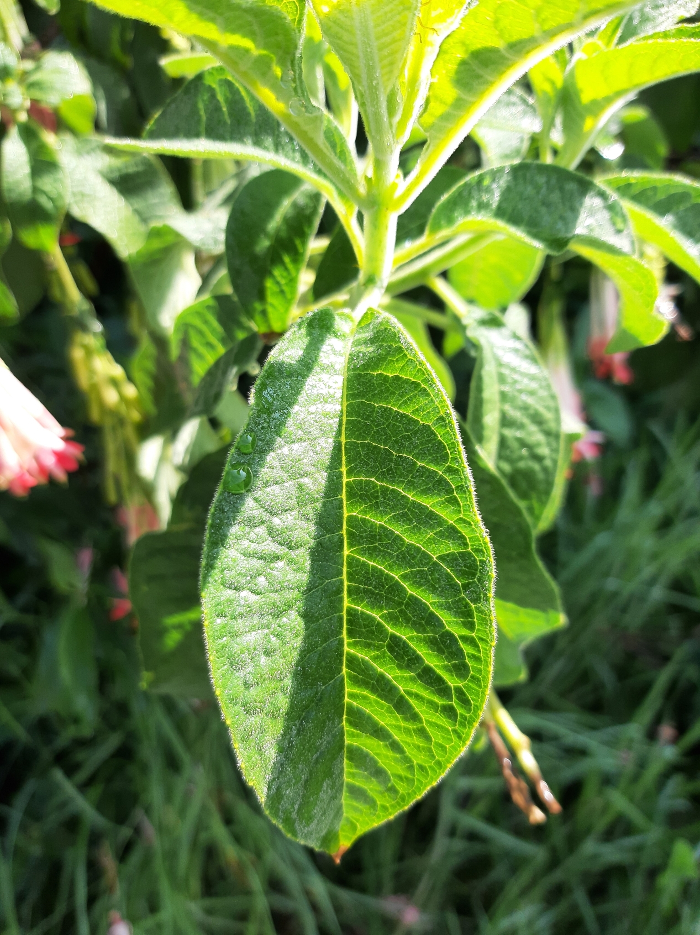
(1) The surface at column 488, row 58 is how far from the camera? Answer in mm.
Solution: 98 millimetres
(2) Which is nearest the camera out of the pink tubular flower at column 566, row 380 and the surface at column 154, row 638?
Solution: The surface at column 154, row 638
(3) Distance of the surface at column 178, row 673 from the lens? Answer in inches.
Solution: 5.6 inches
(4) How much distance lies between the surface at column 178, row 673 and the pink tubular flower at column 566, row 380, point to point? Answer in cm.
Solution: 15.8 centimetres
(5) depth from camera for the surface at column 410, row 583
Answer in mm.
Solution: 94 millimetres
